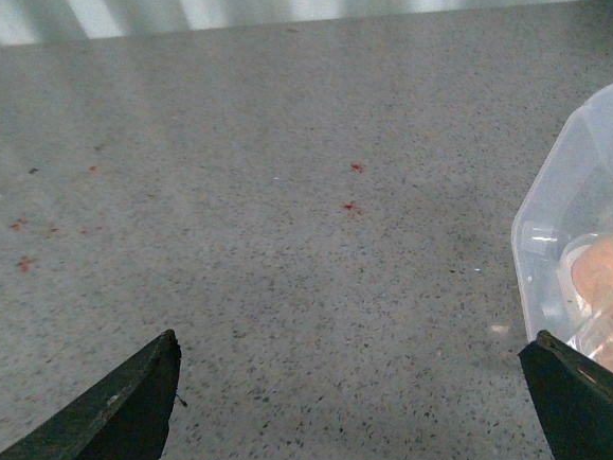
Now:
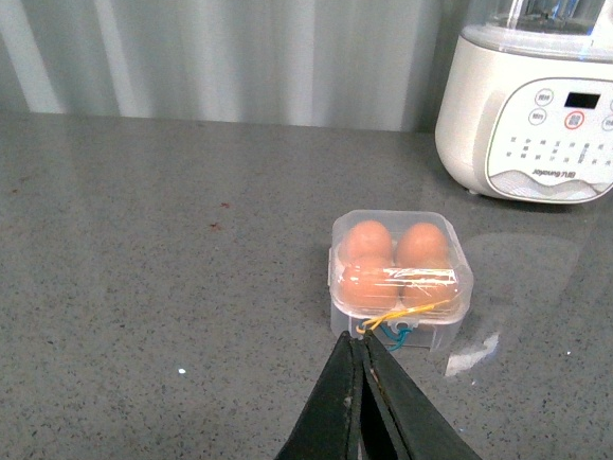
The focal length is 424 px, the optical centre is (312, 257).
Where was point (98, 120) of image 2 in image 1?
[166, 39]
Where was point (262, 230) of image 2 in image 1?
[419, 212]
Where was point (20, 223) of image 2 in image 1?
[106, 221]
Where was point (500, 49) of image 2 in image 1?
out of view
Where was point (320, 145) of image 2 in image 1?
[463, 44]
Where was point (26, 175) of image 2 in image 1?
[100, 140]
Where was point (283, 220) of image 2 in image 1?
[446, 192]
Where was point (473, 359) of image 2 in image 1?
out of view
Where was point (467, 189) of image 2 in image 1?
out of view
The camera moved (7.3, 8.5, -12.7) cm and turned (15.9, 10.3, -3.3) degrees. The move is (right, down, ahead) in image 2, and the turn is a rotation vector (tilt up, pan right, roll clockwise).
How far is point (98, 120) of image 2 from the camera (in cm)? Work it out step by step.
In image 1: (166, 39)
Lens distortion: small
Corrected for the turn = (166, 39) rotated by (-15.9, -10.3, 3.3) degrees = (104, 152)
Disparity in y = 152 - 120 = 32 px
Pixels from centre = 152 - 257 = -105 px
Depth = (focal length · move down - pixels from centre · move ahead) / disparity = (424 · 8.5 - (-105) · (-12.7)) / 32 = (3604 - 1333.5) / 32 = 2270.5 / 32 = 71.0 cm
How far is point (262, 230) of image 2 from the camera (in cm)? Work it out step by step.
In image 1: (419, 212)
Lens distortion: small
Corrected for the turn = (419, 212) rotated by (-15.9, -10.3, 3.3) degrees = (340, 334)
Disparity in y = 334 - 230 = 104 px
Pixels from centre = 334 - 257 = 77 px
Depth = (focal length · move down - pixels from centre · move ahead) / disparity = (424 · 8.5 - 77 · (-12.7)) / 104 = (3604 - (-977.9)) / 104 = 4581.9 / 104 = 44.1 cm
